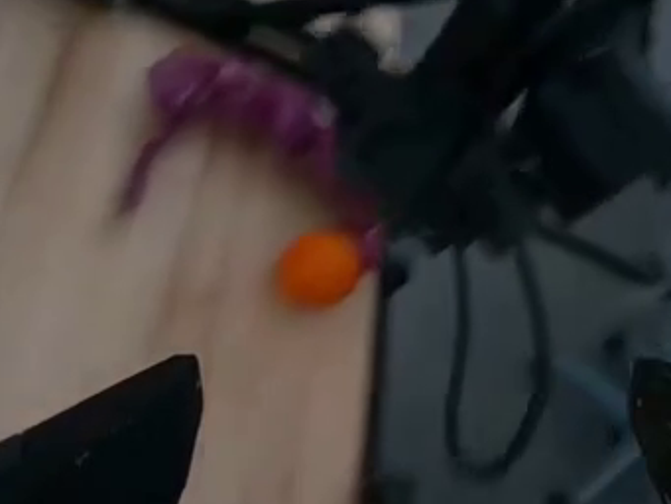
- how far away is pixel (166, 469) from the camera in this shot
A rough figure will do.
- It's roughly 0.1 m from the lens.
- how far away is pixel (93, 314) from the camera in this shot
A rough figure will do.
- It's roughly 0.5 m from the lens.
- how far away is pixel (666, 52) from the camera in this shot
A rough figure will do.
- It's roughly 3.1 m from the lens.
- how far away is pixel (557, 375) from the camera in this shot
A rough figure will do.
- It's roughly 1.9 m from the lens.
- how far away is pixel (410, 388) from the camera in this shot
A rough figure will do.
- It's roughly 1.6 m from the lens.
- how far away is pixel (418, 91) from the camera in this shot
A rough figure will do.
- It's roughly 0.4 m from the lens.
- Need depth of pixel (538, 256) from the camera. A rough figure will do.
- Estimated at 2.1 m.
